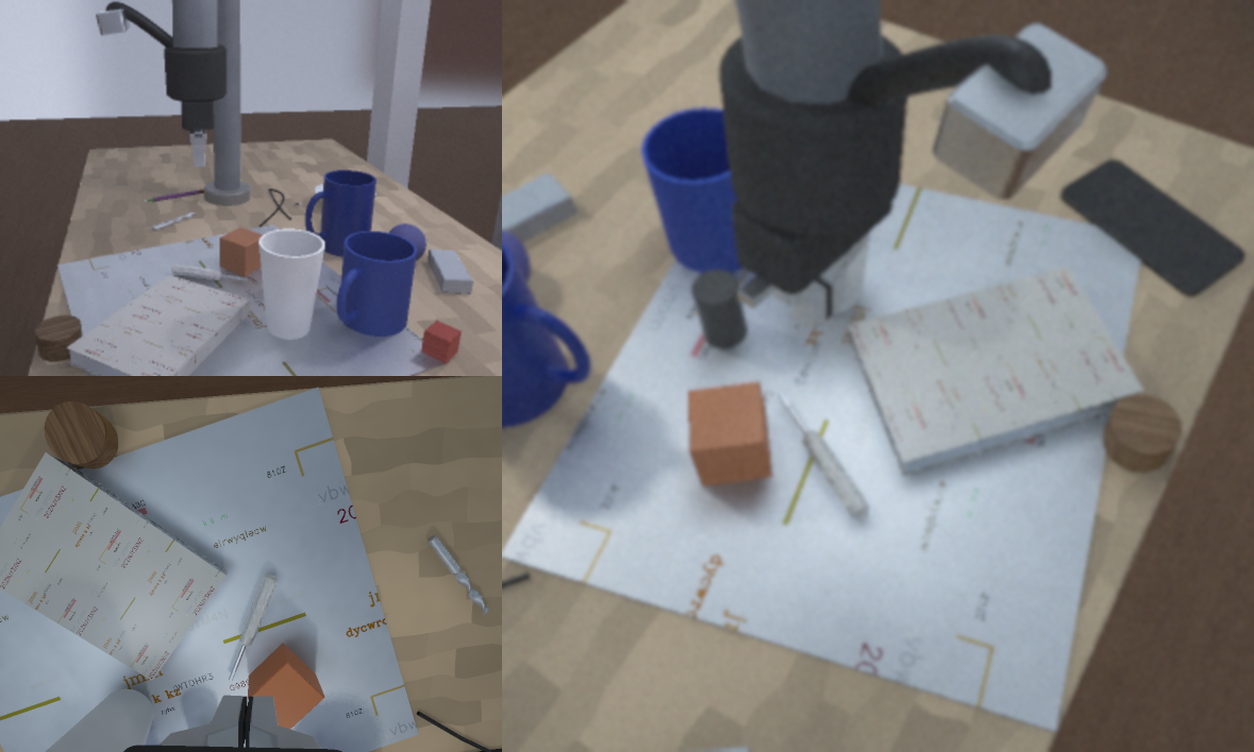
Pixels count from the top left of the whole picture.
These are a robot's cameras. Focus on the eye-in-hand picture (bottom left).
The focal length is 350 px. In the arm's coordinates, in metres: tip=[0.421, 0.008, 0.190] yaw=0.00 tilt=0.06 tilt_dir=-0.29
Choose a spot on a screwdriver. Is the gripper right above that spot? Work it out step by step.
Screwdriver: pixel (255, 616)
Spot straight below the gripper: (250, 620)
Gap right in the image ~ 0.005 m
Gap up in the image ~ 0.003 m
Image right, in the arm's axes = (cos(yaw), sin(yaw)) = (cos(0.00), sin(0.00)) = (1.000, 0.000)
Image up, in the arm's axes = (-sin(yaw), cos(yaw)) = (0.000, 1.000)
Move = gap right * image right + gap up * image up = 0.005 * (1.000, 0.000) + 0.003 * (0.000, 1.000) = (0.005, 0.003) m
Goal = tip + move = (0.421, 0.008) + (0.005, 0.003) = (0.426, 0.011) m
Distance to move = sqrt(0.005**2 + 0.003**2) = 0.006 m
Lined up (within 0.02 m)? 0.006 < 0.02, so yes
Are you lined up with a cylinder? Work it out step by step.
Cylinder: pixel (81, 435)
Spot straight below the gripper: (250, 620)
Gap right in the image ~ -0.130 m
Gap up in the image ~ 0.149 m
Image right, in the arm's axes = (cos(yaw), sin(yaw)) = (cos(0.00), sin(0.00)) = (1.000, 0.000)
Image up, in the arm's axes = (-sin(yaw), cos(yaw)) = (0.000, 1.000)
Move = gap right * image right + gap up * image up = -0.130 * (1.000, 0.000) + 0.149 * (0.000, 1.000) = (-0.130, 0.149) m
Goal = tip + move = (0.421, 0.008) + (-0.130, 0.149) = (0.291, 0.157) m
Distance to move = sqrt((-0.130)**2 + 0.149**2) = 0.198 m
Lined up (within 0.02 m)? 0.198 >= 0.02, so no
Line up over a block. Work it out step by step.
Block: pixel (286, 685)
Spot straight below the gripper: (250, 620)
Gap right in the image ~ 0.031 m
Gap up in the image ~ -0.046 m
Image right, in the arm's axes = (cos(yaw), sin(yaw)) = (cos(0.00), sin(0.00)) = (1.000, 0.000)
Image up, in the arm's axes = (-sin(yaw), cos(yaw)) = (0.000, 1.000)
Move = gap right * image right + gap up * image up = 0.031 * (1.000, 0.000) + (-0.046) * (0.000, 1.000) = (0.031, -0.046) m
Goal = tip + move = (0.421, 0.008) + (0.031, -0.046) = (0.452, -0.038) m
Distance to move = sqrt(0.031**2 + (-0.046)**2) = 0.055 m
Already lined up (within 0.02 m)? 0.055 >= 0.02, so no
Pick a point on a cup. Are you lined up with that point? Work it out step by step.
Cup: pixel (94, 740)
Spot straight below the gripper: (250, 620)
Gap right in the image ~ -0.106 m
Gap up in the image ~ -0.065 m
Image right, in the arm's axes = (cos(yaw), sin(yaw)) = (cos(0.00), sin(0.00)) = (1.000, 0.000)
Image up, in the arm's axes = (-sin(yaw), cos(yaw)) = (0.000, 1.000)
Move = gap right * image right + gap up * image up = -0.106 * (1.000, 0.000) + (-0.065) * (0.000, 1.000) = (-0.106, -0.065) m
Goal = tip + move = (0.421, 0.008) + (-0.106, -0.065) = (0.315, -0.057) m
Distance to move = sqrt((-0.106)**2 + (-0.065)**2) = 0.124 m
Lined up (within 0.02 m)? 0.124 >= 0.02, so no
